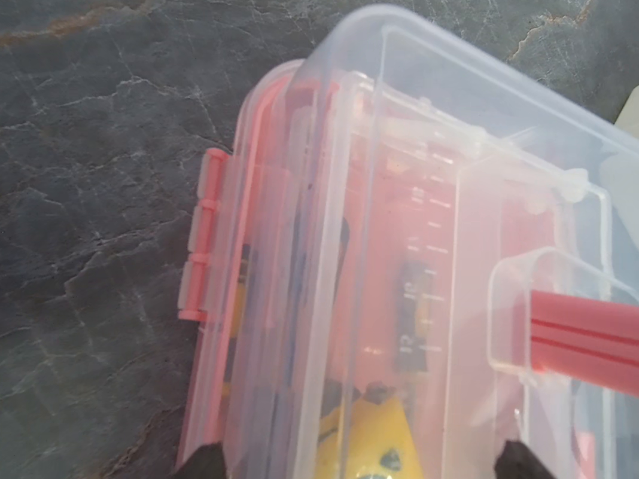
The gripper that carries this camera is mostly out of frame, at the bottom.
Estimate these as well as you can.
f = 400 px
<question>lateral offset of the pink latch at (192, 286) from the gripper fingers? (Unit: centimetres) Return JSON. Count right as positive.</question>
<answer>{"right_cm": -6.4}</answer>
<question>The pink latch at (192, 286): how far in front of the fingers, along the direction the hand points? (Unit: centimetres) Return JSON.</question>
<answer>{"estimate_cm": 7.5}</answer>
